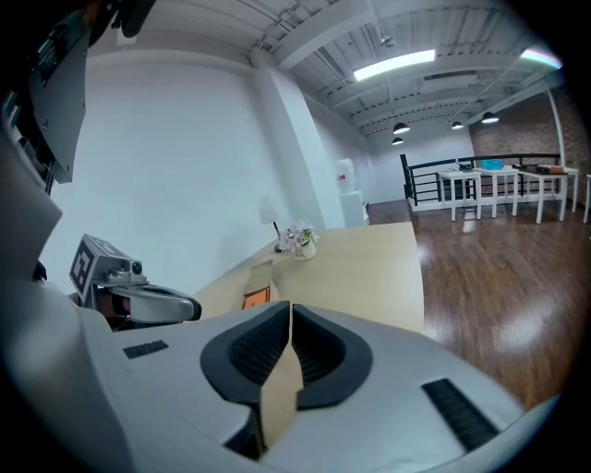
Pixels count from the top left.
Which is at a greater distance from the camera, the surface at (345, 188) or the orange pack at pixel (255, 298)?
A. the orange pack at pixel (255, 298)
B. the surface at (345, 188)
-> B
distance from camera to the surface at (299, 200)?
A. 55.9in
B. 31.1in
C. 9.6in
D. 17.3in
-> A
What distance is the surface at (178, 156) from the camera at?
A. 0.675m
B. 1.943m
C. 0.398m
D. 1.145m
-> A
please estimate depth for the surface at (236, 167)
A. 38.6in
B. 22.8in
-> A
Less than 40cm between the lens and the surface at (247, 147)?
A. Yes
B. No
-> B
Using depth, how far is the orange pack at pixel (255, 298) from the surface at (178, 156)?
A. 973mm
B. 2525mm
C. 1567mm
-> A
